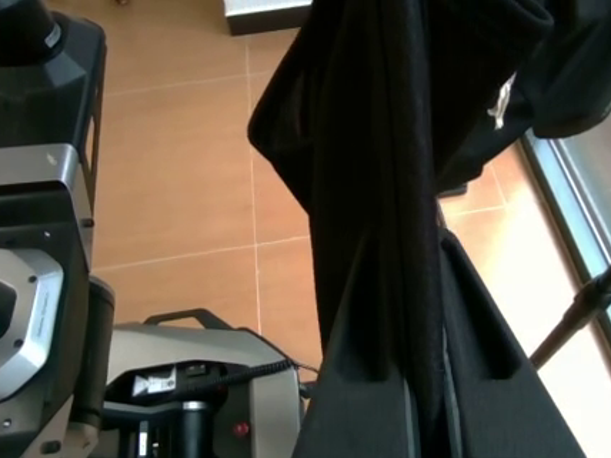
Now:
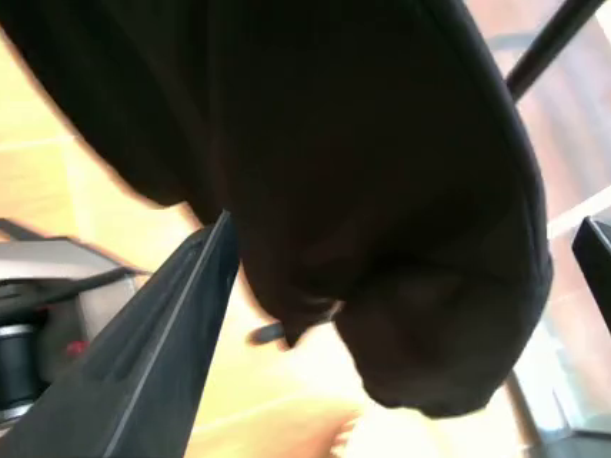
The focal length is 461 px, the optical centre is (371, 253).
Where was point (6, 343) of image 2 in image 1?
[191, 416]
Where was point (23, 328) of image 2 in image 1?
[205, 405]
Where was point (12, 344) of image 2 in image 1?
[195, 418]
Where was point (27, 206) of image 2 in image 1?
[222, 300]
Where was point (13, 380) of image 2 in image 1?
[191, 450]
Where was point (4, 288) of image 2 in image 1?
[198, 368]
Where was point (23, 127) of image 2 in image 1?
[229, 237]
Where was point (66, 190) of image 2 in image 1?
[252, 288]
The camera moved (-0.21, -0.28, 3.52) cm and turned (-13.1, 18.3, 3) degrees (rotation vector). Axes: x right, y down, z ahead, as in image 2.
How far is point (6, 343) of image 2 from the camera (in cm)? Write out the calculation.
In image 1: (191, 416)
Lens distortion: too large to triangulate
Depth ~ 81.2 cm
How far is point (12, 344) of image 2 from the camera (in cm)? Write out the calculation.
In image 1: (195, 418)
Lens distortion: too large to triangulate
Depth ~ 81.3 cm
